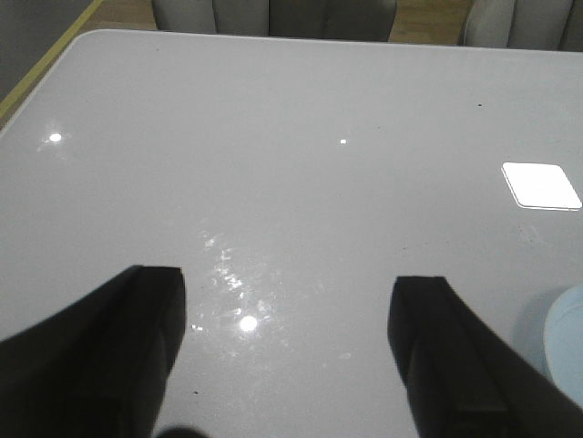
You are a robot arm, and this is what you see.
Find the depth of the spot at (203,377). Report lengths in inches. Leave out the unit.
13.8

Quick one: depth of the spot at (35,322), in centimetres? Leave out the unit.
37.8

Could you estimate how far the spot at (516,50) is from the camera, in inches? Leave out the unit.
29.9

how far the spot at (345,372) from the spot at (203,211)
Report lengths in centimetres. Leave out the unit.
22.0

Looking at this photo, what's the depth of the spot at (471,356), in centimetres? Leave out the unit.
8.2

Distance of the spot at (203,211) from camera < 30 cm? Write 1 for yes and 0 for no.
0

